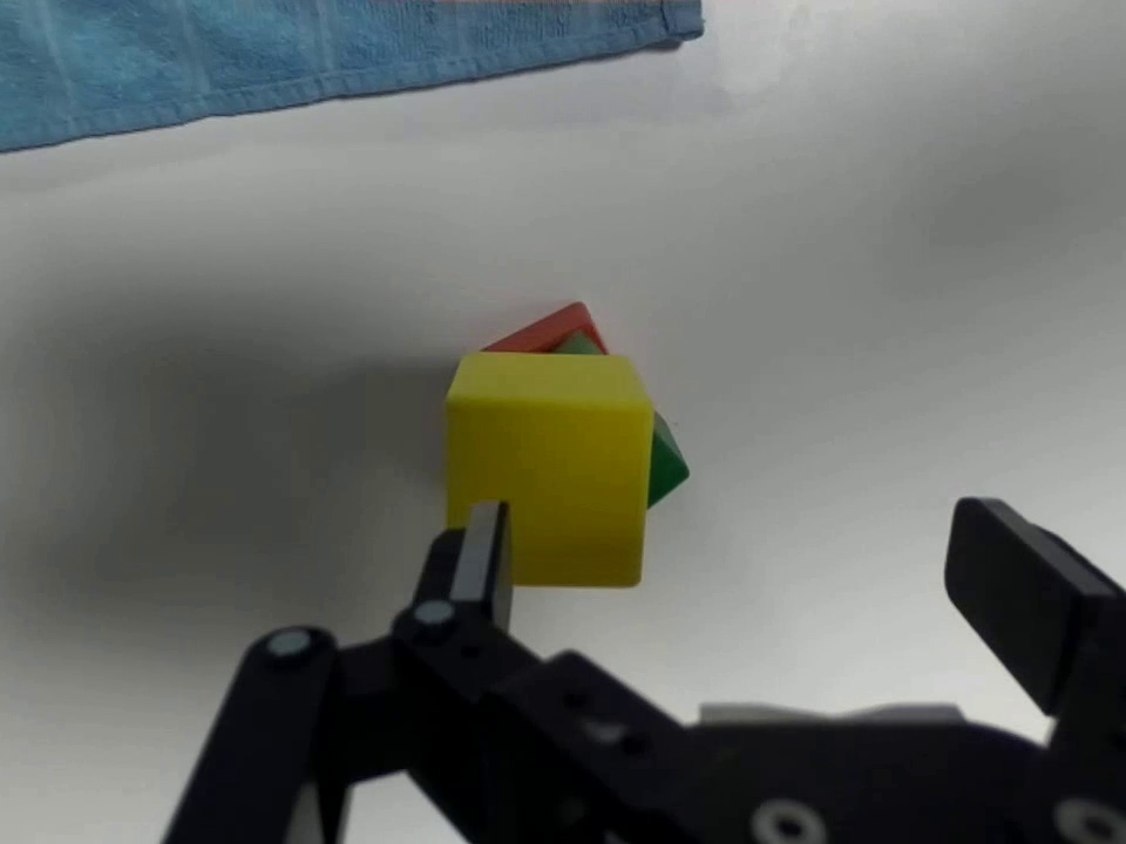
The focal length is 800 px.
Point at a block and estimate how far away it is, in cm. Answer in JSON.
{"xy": [549, 412], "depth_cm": 18.6}
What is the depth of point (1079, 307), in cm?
33.5
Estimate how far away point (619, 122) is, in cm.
31.1
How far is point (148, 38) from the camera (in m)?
0.294
